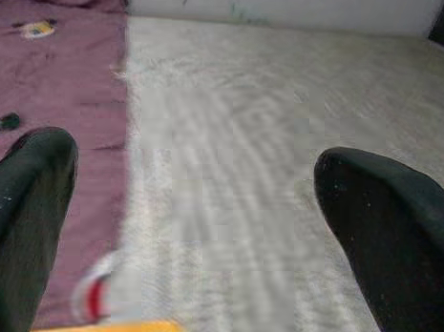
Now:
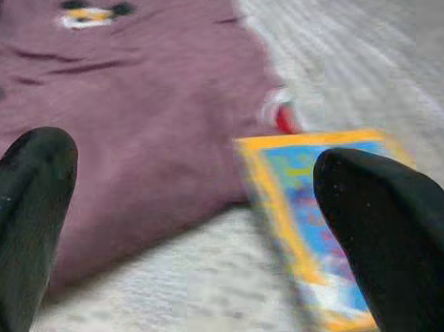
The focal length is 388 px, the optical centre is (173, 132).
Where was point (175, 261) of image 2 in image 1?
out of view
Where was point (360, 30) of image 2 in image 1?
[234, 165]
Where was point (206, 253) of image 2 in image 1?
out of view
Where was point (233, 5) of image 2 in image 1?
[120, 126]
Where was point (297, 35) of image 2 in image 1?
[169, 169]
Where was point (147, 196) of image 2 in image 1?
out of view
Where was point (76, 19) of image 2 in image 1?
out of view
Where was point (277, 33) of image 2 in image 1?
[151, 164]
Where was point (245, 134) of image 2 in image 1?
[36, 322]
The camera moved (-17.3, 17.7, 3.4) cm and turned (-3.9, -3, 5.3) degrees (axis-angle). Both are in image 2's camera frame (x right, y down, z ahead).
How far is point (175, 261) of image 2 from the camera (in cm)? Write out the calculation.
Same point in image 1: out of view, so can't triangulate
Depth by eye ≈ 29.5 cm
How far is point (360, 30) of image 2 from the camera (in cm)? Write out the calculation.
Same point in image 1: (234, 165)
Lens distortion: small
Corrected for the turn = (234, 165) rotated by (3.9, 3, -5.3) degrees = (256, 132)
Parallax in x = 256 - 360 = -104 px
Pixels from centre = 256 - 173 = 83 px
Depth = (focal length · move right - pixels from centre · move ahead) / parallax = (388 · (-17.3) - 83 · 3.4) / (-104) = (-6712.4 - 282.2) / (-104) = -6994.6 / (-104) = 67.3 cm
